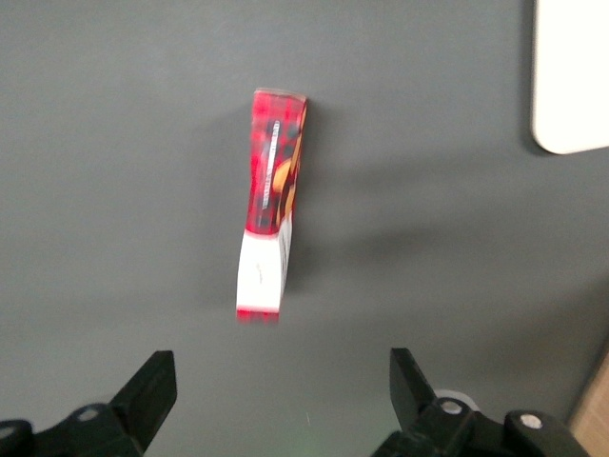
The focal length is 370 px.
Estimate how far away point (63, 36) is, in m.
0.366
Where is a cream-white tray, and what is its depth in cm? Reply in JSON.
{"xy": [571, 76], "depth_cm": 38.2}
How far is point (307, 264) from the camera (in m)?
0.453
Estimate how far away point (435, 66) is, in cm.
38.0
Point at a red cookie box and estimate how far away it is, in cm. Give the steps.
Location: (270, 206)
Endpoints: (258, 317), (281, 92)
Apparent size = sqrt((281 - 258)**2 + (317 - 92)**2) = 226 px
True size ~ 21.5 cm
Distance = focal length * true size / apparent size = 370 * 21.5 / 226 = 35.2 cm
